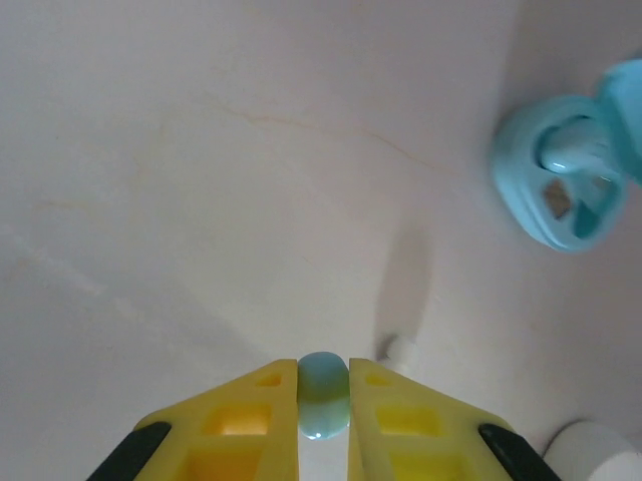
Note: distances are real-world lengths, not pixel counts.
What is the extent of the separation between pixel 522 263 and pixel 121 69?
158 mm

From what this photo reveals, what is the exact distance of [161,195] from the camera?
116 millimetres

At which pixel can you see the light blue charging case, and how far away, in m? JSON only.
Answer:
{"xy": [567, 180], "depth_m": 0.132}

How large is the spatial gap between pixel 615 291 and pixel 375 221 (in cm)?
13.0

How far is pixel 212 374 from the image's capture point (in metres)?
0.138

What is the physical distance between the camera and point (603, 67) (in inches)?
5.69

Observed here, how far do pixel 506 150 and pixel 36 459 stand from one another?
0.616ft

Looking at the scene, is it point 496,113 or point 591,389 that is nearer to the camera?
point 496,113

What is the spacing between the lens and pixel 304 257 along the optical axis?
13.5cm

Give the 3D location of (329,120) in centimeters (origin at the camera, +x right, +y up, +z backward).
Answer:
(0.3, 3.8, -12.3)

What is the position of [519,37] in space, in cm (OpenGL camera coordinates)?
(6.8, 6.9, -13.2)

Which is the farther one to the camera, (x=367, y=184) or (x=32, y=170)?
(x=367, y=184)

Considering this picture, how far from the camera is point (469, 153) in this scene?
0.140 m

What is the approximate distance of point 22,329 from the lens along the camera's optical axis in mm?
117

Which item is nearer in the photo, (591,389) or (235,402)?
(235,402)

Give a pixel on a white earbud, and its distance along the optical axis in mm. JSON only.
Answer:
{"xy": [398, 349], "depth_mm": 151}

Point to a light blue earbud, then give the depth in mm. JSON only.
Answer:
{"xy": [323, 396], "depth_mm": 86}

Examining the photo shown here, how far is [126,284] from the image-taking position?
0.397 ft

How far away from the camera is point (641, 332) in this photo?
19.6 centimetres

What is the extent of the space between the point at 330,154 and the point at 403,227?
3.8 centimetres
